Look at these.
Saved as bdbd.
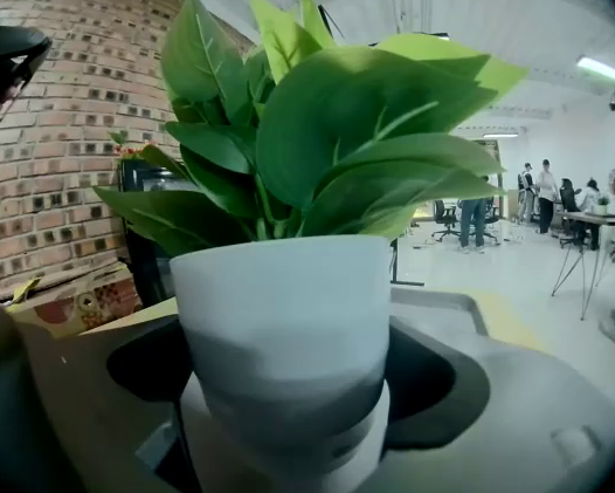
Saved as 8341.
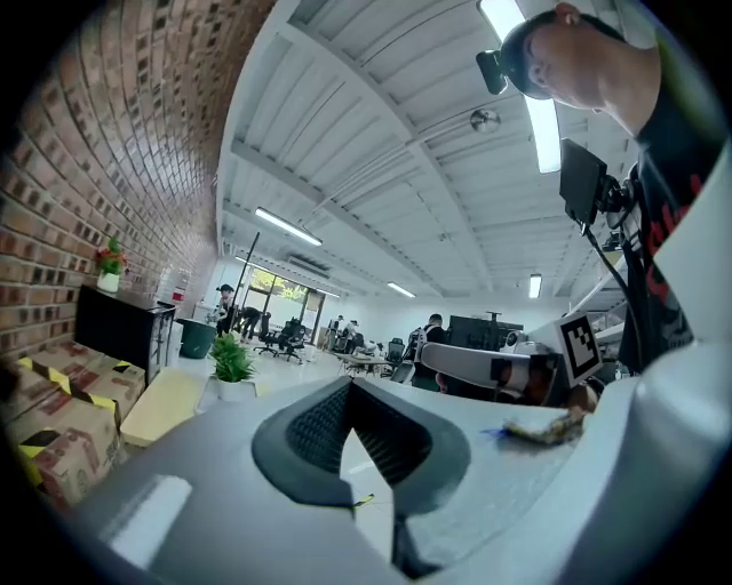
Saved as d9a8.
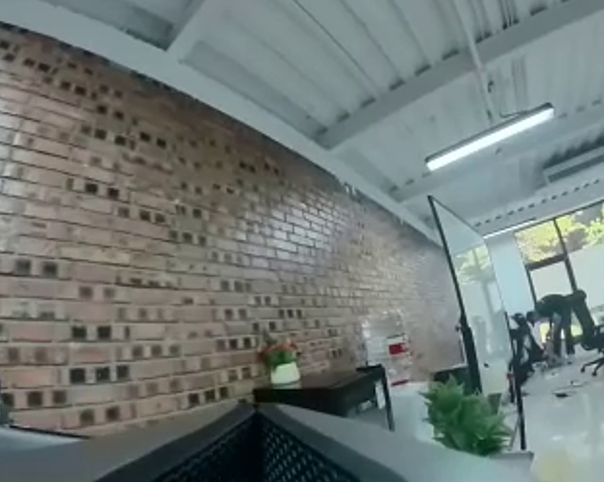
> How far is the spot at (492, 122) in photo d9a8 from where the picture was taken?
~2359 mm
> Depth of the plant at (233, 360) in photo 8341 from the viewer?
~574 mm
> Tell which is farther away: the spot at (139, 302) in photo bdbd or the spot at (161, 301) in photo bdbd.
The spot at (161, 301) in photo bdbd
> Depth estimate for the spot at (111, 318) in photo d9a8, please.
~755 mm
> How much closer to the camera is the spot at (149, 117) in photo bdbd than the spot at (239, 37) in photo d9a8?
1106 mm
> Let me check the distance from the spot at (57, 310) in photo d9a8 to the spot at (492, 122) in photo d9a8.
~3212 mm
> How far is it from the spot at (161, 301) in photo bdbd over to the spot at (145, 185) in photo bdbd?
~259 mm
